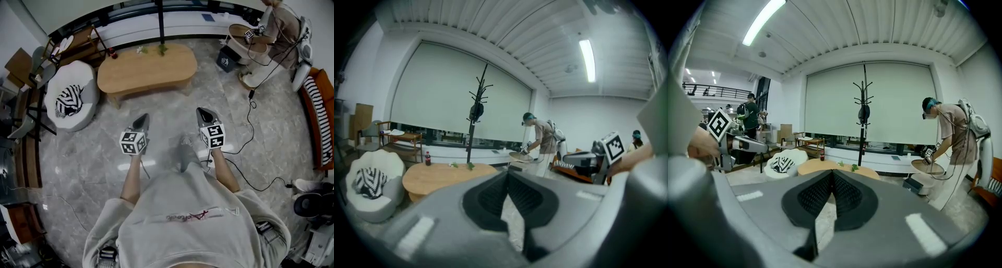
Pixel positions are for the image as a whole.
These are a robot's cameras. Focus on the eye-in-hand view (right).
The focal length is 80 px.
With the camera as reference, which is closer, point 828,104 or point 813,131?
point 828,104

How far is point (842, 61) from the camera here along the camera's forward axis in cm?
161.1

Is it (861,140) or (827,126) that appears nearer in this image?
(861,140)

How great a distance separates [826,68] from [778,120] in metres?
2.37

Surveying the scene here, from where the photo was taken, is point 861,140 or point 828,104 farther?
point 828,104

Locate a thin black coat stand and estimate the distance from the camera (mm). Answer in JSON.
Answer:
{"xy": [863, 112], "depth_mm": 1157}

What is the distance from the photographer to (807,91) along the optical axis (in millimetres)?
2190

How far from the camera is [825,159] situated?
1203 mm

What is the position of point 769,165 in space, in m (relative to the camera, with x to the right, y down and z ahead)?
(-1.209, 0.658, 1.185)

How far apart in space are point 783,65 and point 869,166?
11.872 ft

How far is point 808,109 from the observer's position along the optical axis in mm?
2214

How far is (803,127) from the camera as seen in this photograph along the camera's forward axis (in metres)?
2.27

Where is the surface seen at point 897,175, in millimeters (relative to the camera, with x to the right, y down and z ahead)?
(1296, 896, 1225)

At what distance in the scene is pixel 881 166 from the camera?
1.35m

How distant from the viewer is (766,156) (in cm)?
171.4

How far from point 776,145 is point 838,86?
9.325ft

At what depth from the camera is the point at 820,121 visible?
207.0cm

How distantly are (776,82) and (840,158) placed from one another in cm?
375.6
